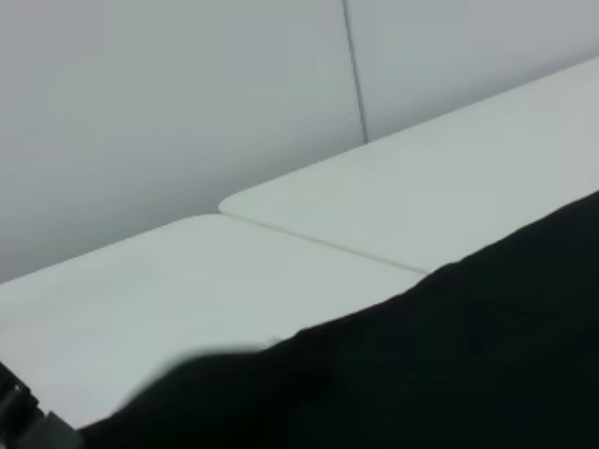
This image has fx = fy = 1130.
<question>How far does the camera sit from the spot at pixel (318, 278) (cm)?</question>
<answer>69.4 centimetres</answer>
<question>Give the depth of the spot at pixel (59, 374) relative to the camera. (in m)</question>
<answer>0.621 metres</answer>
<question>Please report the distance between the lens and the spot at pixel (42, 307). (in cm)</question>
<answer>73.2 centimetres</answer>
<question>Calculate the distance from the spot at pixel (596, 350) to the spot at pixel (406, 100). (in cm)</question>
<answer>51.2 centimetres</answer>
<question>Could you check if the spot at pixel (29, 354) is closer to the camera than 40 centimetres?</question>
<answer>no</answer>
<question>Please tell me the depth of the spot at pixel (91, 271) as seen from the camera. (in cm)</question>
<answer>78.2 centimetres</answer>
